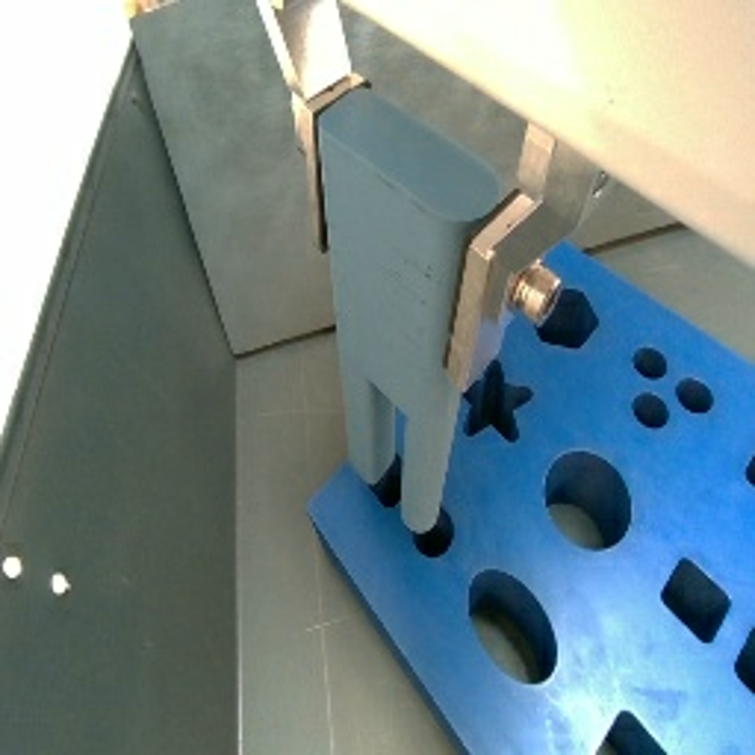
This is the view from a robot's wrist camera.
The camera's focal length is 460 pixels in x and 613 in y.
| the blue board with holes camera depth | 22 centimetres |
